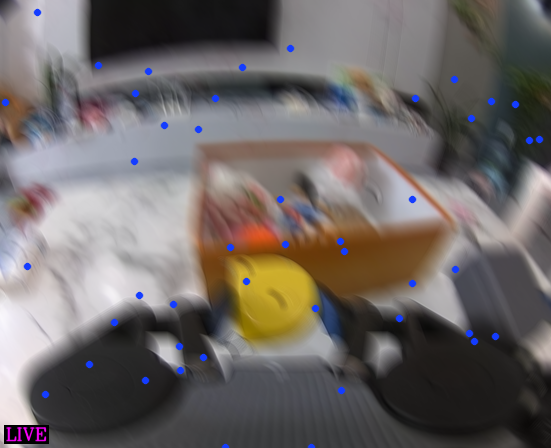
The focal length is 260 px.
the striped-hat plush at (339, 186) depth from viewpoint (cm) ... 35.7
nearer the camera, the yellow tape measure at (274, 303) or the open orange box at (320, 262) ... yellow tape measure
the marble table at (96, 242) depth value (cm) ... 33.4
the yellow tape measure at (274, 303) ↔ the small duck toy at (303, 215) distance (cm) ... 22.3
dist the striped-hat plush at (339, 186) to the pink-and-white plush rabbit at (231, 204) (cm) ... 15.6
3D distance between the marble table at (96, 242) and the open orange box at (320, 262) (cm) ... 33.9
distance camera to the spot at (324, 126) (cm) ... 131.4
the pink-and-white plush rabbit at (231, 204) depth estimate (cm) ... 30.8
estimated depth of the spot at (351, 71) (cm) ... 128.5
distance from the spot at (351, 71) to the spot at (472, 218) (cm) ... 124.2
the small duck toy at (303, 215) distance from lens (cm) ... 33.5
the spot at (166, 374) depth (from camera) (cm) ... 5.5
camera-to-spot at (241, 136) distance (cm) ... 130.7
